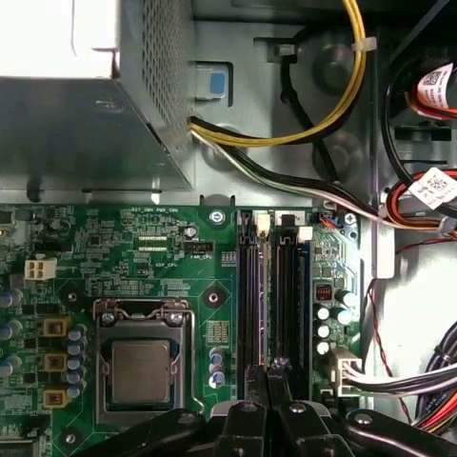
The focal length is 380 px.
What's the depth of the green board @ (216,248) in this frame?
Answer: About 20.5 cm.
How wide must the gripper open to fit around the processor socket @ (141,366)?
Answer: Roughly 3.1 cm.
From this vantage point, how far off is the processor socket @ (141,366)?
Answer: Close to 19.6 cm.
